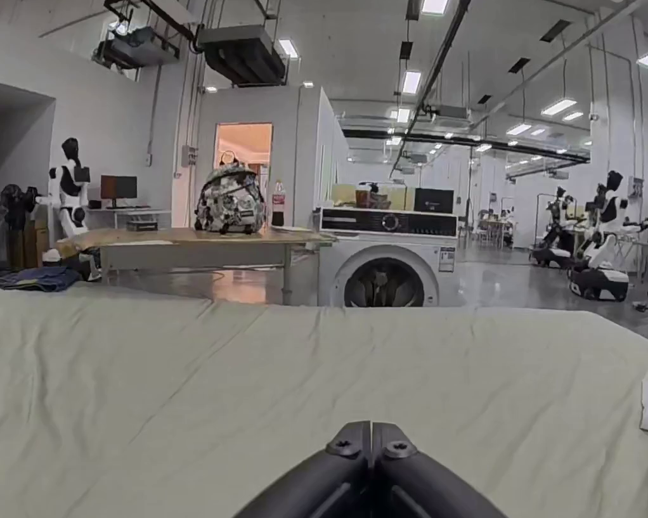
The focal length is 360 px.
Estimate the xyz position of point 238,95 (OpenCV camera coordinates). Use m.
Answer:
(-1.716, -3.131, 6.433)

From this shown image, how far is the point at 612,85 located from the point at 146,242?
7.504 metres

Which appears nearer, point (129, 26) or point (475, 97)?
point (129, 26)

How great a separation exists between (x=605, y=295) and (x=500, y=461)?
4230mm

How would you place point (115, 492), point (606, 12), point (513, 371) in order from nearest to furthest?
point (115, 492) → point (513, 371) → point (606, 12)

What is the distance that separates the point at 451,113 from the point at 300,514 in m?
8.680

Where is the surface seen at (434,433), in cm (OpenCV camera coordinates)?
(13.7, 22.7, 41.4)

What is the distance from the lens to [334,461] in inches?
3.44

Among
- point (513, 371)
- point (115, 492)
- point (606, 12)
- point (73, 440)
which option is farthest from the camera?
point (606, 12)

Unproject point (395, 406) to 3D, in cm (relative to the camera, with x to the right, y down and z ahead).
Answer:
(10.0, 21.2, 48.4)

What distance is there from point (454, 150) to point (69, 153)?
726.8 centimetres

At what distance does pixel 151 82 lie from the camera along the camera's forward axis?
575.3 cm

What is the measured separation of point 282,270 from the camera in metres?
1.554

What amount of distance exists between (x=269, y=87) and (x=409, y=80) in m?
2.786

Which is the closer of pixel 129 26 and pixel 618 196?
pixel 618 196

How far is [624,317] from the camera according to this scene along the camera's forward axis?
2733 mm

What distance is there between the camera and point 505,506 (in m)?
0.274

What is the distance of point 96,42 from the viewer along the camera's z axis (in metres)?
4.720

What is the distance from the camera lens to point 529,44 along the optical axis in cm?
658.9

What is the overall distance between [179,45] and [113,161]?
2.381m

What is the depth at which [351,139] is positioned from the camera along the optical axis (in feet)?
26.892

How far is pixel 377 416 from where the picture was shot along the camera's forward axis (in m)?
0.461

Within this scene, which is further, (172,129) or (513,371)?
(172,129)
